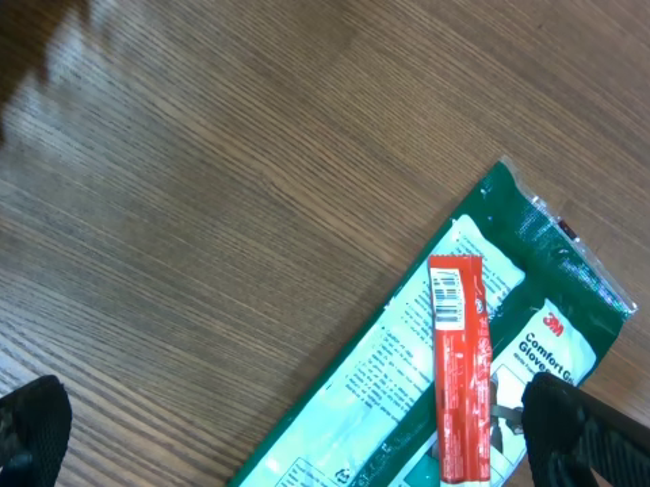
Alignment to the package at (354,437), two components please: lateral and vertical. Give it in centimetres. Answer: 2.9 centimeters to the right and 12.2 centimeters down
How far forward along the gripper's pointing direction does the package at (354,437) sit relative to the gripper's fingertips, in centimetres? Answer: 9.3 centimeters
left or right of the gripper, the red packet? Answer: right
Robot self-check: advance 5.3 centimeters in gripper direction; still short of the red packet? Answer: yes
